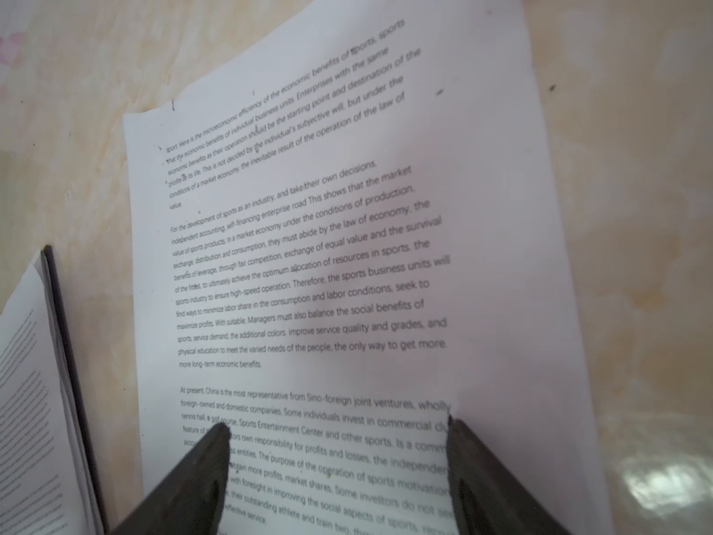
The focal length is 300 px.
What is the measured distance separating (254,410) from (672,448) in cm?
13.9

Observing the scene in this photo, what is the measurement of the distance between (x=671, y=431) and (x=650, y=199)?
0.054m

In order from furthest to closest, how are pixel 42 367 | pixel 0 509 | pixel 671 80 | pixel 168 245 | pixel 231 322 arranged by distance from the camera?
1. pixel 0 509
2. pixel 42 367
3. pixel 168 245
4. pixel 231 322
5. pixel 671 80

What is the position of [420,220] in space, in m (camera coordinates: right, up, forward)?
(0.022, 0.015, 0.107)

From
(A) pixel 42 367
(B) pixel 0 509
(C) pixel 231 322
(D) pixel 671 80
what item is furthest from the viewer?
(B) pixel 0 509

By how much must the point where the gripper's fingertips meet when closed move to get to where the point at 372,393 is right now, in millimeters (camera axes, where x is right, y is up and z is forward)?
(13, 7, 18)

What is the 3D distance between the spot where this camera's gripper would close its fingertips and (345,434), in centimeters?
2.4

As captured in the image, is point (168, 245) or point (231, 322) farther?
point (168, 245)

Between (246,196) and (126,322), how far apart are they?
0.123 meters

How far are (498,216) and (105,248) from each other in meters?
0.244

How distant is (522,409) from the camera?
0.092 metres

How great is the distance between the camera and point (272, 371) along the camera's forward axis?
131 millimetres

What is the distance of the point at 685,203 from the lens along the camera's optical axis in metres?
0.079

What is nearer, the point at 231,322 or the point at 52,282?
the point at 231,322

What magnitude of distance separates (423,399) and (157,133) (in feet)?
0.662

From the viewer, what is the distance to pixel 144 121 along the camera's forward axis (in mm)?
184

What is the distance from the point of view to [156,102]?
0.179 meters

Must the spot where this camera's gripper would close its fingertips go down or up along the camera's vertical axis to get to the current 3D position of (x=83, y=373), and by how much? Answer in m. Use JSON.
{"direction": "down", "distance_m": 0.022}

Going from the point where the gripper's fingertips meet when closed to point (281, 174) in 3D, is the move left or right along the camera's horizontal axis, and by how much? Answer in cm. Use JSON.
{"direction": "left", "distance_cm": 2.7}

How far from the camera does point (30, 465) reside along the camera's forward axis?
23.7cm

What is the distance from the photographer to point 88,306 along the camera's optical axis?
0.207 metres

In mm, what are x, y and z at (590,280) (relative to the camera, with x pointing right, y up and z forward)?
(63, -3, 86)

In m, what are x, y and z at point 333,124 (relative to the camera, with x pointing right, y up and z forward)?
(-0.010, 0.055, 0.123)

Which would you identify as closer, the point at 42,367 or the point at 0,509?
the point at 42,367

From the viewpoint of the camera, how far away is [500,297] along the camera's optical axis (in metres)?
0.095

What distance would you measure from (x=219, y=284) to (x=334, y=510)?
10.6 cm

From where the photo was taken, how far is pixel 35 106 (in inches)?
10.51
